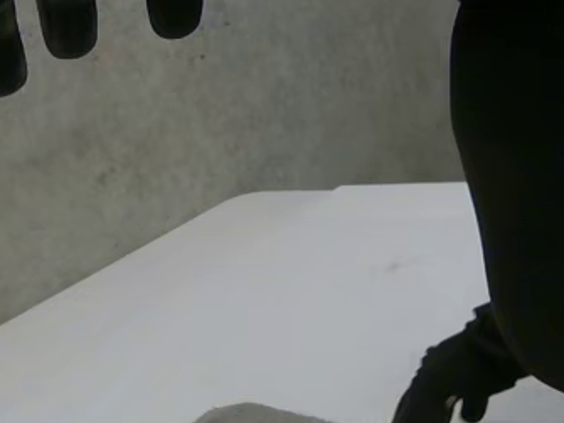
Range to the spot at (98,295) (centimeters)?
approximately 72.9cm
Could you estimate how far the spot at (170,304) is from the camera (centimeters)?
approximately 65.4cm
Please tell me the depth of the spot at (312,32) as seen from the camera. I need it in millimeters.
approximately 1174mm
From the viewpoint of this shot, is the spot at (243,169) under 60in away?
yes
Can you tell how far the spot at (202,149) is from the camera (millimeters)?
approximately 973mm
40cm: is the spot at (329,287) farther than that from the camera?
yes
